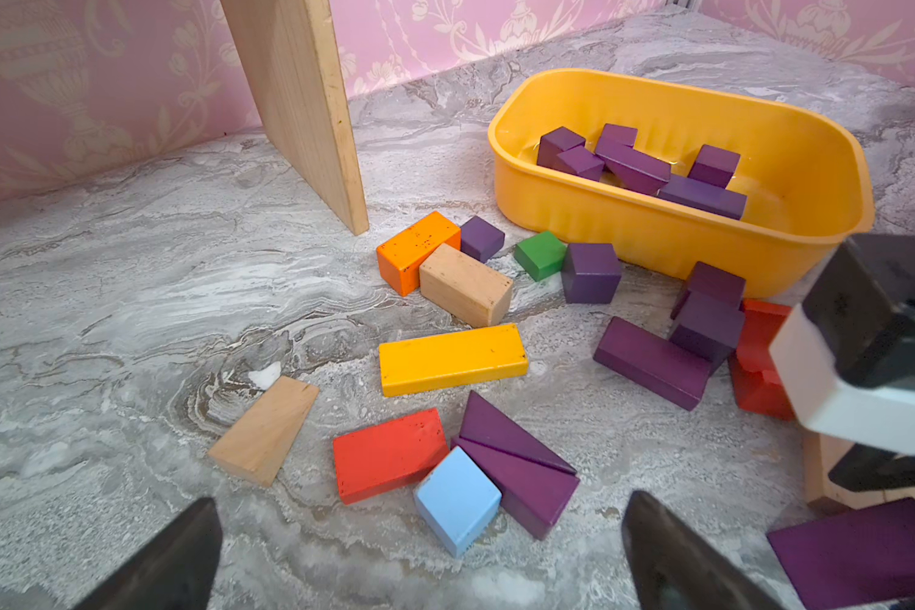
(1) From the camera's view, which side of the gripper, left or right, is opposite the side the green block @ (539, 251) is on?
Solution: left
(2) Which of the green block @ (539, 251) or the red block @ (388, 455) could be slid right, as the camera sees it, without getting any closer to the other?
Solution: the green block
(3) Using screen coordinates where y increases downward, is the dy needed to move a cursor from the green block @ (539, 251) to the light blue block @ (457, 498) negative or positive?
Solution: positive
